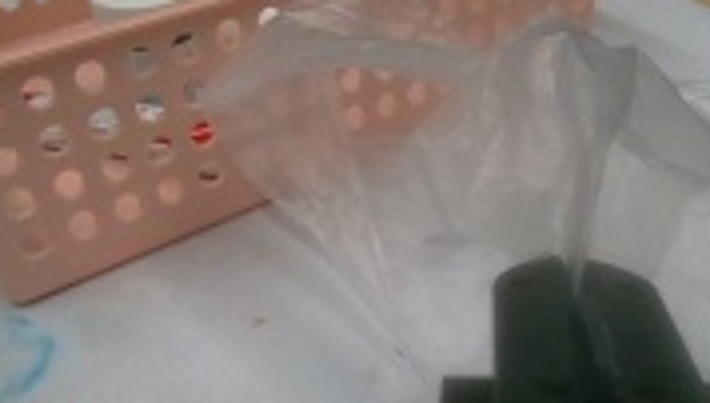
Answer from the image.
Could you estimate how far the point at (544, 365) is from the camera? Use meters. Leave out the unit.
0.082
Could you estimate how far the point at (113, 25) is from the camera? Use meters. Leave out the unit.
0.266
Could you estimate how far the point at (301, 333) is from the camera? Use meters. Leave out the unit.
0.272
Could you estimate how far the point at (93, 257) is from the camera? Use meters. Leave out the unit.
0.299
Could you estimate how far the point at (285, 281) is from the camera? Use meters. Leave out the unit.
0.294
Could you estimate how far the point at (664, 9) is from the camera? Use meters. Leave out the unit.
0.469
